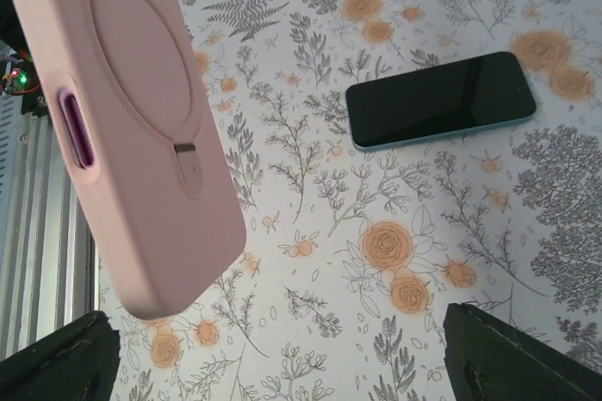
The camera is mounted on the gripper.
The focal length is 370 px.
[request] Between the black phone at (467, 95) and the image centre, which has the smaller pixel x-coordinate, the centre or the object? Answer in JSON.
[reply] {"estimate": "the centre"}
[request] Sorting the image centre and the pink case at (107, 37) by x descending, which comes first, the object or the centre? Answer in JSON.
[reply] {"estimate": "the centre"}
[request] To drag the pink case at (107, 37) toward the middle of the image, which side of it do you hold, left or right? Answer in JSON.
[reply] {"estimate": "right"}
